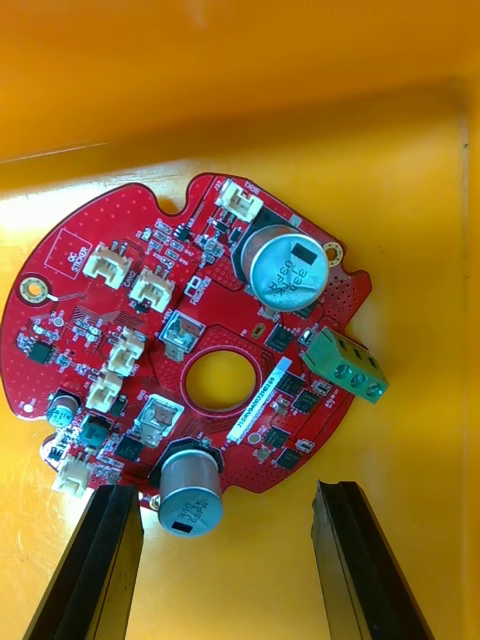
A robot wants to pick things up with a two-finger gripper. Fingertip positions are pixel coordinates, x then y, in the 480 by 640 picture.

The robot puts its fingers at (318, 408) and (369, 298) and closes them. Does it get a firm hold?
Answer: Yes

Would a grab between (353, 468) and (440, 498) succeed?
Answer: No

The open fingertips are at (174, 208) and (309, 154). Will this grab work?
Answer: No

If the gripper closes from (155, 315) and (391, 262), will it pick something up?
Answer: Yes

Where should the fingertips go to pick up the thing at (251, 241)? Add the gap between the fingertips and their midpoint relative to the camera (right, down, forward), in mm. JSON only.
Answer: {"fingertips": [[184, 263], [347, 211]], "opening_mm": 38, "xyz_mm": [8, -16, 87]}

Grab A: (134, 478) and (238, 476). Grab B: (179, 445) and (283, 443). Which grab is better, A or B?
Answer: A

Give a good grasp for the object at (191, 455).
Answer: [[116, 484], [257, 470]]

